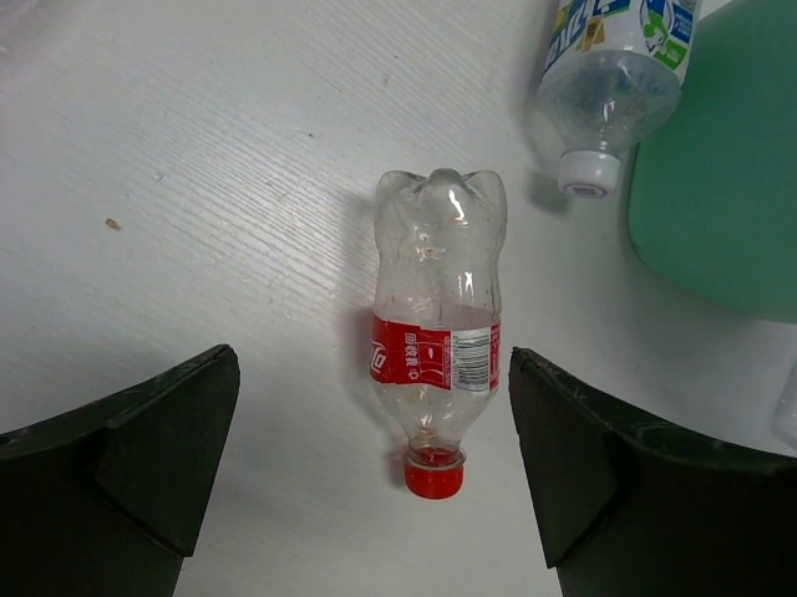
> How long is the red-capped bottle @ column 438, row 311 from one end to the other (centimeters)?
15.8 centimeters
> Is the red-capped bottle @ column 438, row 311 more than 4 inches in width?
no
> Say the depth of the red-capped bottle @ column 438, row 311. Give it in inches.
8.4 inches
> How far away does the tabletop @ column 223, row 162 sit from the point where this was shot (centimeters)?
23.2 centimeters
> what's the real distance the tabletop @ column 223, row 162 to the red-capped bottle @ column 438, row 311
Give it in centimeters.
12.4 centimeters
